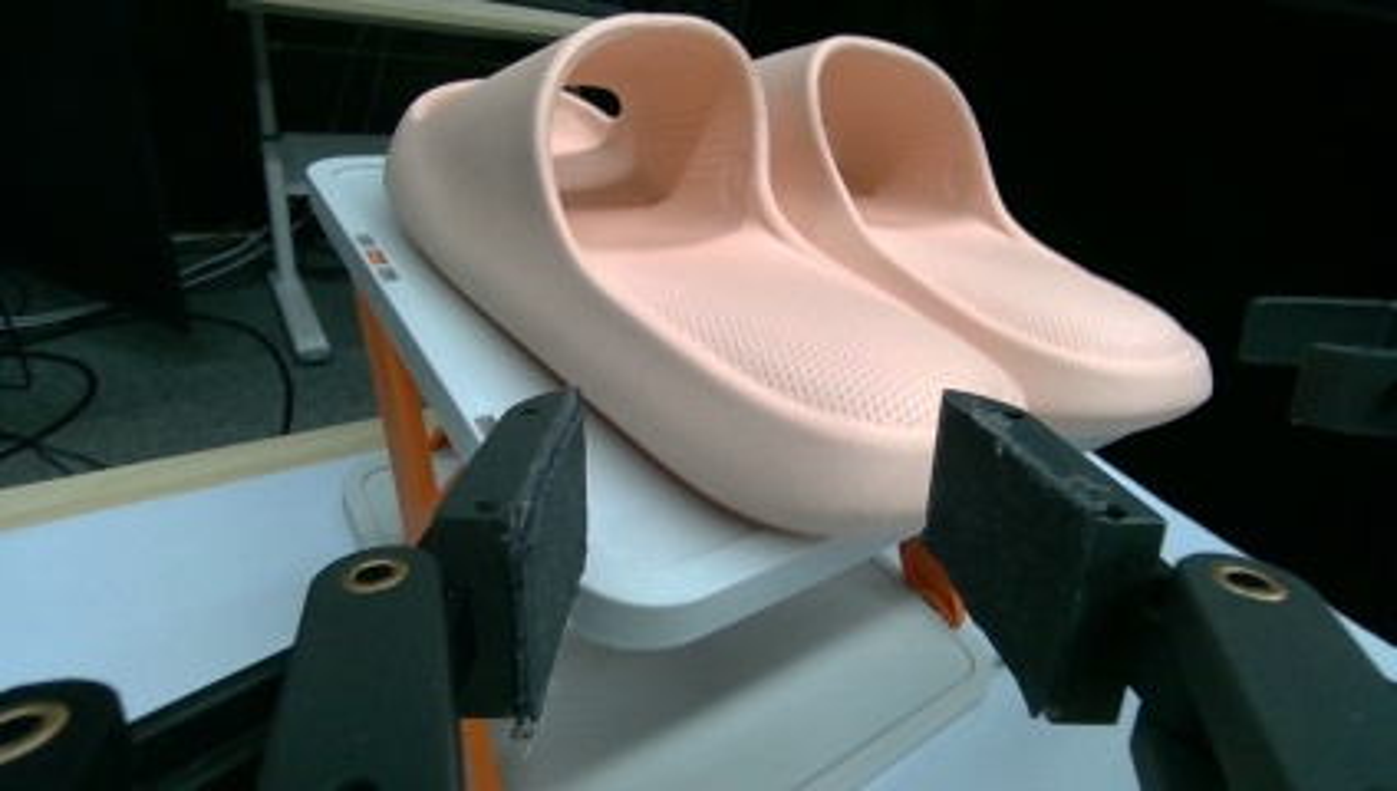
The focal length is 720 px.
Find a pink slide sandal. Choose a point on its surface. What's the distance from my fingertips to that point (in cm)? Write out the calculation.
Where the fingertips would meet: at (759, 443), depth ≈ 11.4 cm
Pink slide sandal: at (881, 163), depth ≈ 30.6 cm
Ahead = object depth − fingertip depth = 30.6 − 11.4 = 19.2 cm
Right of the fingertips ≈ 6.9 cm
Down from the fingertips ≈ -10.7 cm
Distance = √(ahead² + right² + down²) = √(19.2² + 6.9² + (-10.7)²) = 23.0 cm
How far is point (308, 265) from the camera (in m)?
1.96
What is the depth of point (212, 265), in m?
1.83
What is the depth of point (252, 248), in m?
1.89
